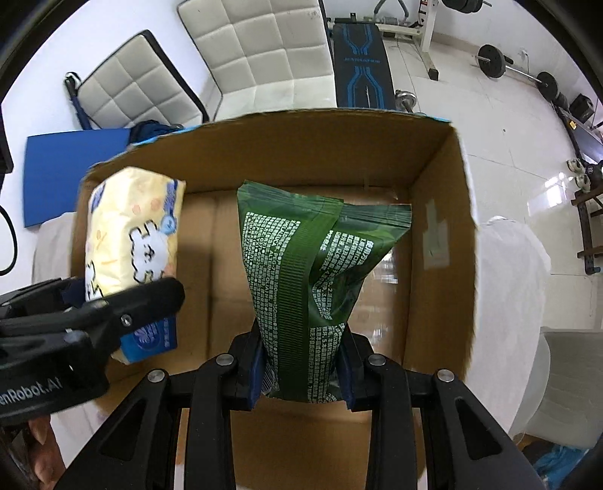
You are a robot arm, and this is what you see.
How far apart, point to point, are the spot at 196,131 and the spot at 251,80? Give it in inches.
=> 27.1 inches
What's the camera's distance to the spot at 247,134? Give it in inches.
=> 5.1 inches
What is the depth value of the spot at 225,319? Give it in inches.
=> 8.7 inches
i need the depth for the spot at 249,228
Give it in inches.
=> 3.4 inches
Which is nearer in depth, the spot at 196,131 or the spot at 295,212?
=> the spot at 295,212
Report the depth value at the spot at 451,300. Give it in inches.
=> 4.4 inches
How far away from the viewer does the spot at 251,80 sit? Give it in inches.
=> 23.2 inches
